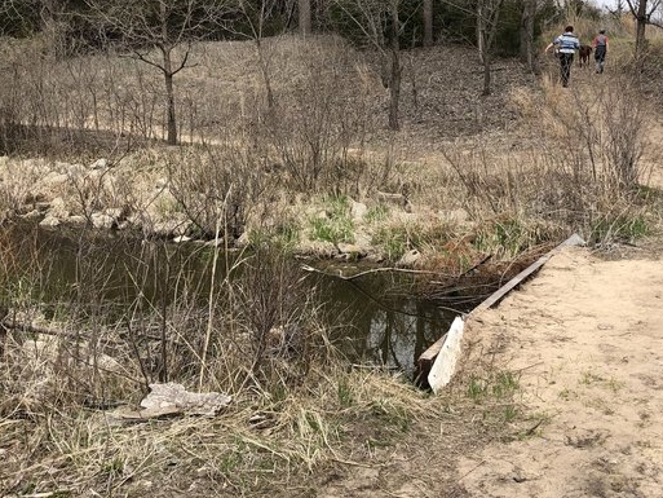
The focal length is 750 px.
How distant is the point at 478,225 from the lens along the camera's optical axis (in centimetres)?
1007

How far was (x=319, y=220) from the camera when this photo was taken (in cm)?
1107

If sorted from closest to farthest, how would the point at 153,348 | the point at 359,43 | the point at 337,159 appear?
the point at 153,348 < the point at 337,159 < the point at 359,43

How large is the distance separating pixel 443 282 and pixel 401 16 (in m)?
19.0

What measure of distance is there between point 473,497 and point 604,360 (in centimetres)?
226

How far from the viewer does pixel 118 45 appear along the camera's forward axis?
82.2 feet

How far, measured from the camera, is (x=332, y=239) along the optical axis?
34.8 ft

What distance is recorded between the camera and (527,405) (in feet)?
16.3

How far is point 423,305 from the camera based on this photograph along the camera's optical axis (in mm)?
8653

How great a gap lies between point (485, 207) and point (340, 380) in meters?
5.99

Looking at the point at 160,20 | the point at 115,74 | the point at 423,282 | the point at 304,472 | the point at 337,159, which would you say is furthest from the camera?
the point at 115,74

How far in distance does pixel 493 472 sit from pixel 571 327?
2707mm

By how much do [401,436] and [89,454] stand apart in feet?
5.79

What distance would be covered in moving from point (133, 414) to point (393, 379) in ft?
6.00

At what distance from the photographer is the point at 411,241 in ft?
33.5

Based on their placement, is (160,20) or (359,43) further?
(359,43)

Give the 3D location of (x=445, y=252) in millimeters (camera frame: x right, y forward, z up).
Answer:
(1476, 9686, -49)

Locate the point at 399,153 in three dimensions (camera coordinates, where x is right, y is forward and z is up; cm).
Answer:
(126, 1364, 175)

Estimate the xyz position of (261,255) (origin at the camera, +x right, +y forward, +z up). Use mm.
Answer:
(-562, 6193, -49)

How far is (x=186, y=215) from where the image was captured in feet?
36.5

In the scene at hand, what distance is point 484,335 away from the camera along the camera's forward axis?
6368 millimetres

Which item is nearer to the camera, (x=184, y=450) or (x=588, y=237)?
(x=184, y=450)
